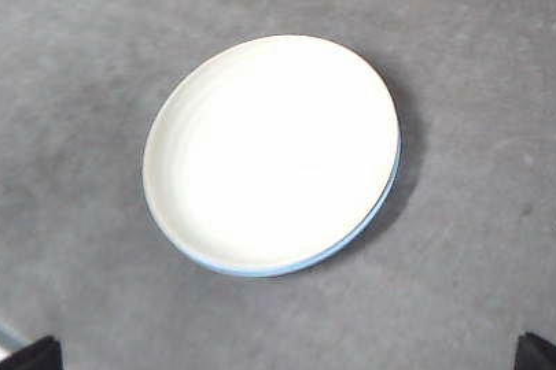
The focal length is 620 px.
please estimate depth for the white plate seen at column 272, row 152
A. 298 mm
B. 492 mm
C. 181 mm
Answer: B. 492 mm
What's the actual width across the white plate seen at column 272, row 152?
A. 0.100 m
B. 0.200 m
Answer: B. 0.200 m
